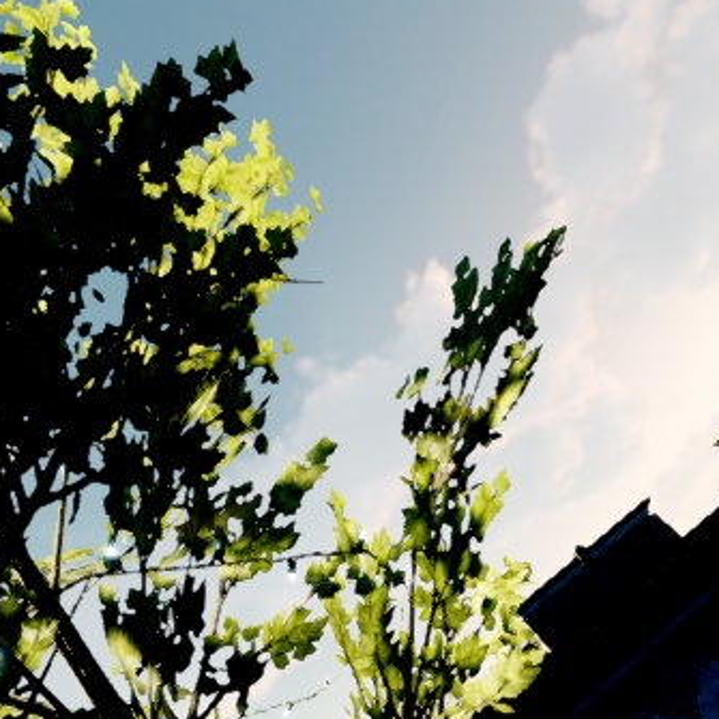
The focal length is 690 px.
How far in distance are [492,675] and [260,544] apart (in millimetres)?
2517

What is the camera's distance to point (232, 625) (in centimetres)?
402

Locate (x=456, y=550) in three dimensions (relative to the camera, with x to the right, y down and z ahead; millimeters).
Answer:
(693, 1387, 4743)

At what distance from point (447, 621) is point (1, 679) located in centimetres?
355

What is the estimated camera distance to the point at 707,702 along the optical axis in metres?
7.21

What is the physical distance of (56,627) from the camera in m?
4.50

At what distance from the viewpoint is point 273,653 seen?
12.4ft

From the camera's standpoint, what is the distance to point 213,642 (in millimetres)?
3987

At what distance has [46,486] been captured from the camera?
2.97m

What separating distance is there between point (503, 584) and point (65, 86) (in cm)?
540

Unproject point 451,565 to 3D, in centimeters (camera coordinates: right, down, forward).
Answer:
(66, 148, 470)

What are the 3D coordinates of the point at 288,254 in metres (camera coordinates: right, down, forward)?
(-0.40, -0.56, 4.05)

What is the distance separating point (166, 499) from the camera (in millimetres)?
3690

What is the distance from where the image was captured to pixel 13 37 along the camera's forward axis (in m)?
2.50

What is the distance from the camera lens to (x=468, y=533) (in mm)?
4866
